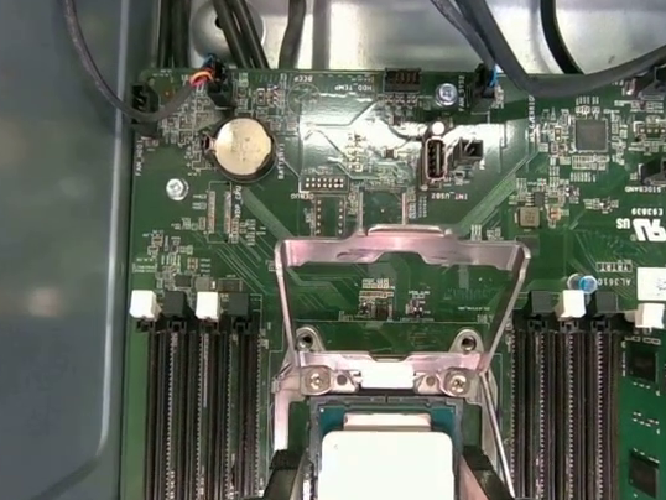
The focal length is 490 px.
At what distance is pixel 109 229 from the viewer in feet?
0.546

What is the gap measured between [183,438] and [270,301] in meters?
0.054

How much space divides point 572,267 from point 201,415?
0.451 feet

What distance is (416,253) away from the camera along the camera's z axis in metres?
0.170

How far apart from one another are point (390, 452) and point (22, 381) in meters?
0.105

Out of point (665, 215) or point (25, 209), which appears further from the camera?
point (665, 215)

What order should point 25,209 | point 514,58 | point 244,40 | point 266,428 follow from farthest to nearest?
point 244,40 → point 266,428 → point 514,58 → point 25,209

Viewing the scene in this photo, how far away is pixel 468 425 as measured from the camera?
16.1cm

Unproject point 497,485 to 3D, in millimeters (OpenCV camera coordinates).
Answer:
(42, 60, 121)

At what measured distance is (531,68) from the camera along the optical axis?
0.188 metres

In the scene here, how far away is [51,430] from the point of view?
135mm

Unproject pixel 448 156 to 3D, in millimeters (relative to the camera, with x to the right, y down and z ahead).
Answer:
(41, -33, 172)

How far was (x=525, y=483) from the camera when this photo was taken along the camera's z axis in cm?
16.0

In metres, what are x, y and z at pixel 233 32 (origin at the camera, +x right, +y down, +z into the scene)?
(-0.038, -0.083, 0.191)

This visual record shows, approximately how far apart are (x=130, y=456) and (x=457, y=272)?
127mm

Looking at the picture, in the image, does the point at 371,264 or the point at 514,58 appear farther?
the point at 371,264

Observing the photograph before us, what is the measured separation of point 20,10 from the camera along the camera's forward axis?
0.123m

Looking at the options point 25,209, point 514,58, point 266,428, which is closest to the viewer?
point 25,209

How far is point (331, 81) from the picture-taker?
17.7 cm

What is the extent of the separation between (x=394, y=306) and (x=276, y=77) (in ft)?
0.300

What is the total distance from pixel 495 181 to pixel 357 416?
0.094 metres

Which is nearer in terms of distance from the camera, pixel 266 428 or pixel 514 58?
pixel 514 58

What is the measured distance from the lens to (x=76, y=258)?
5.80 inches
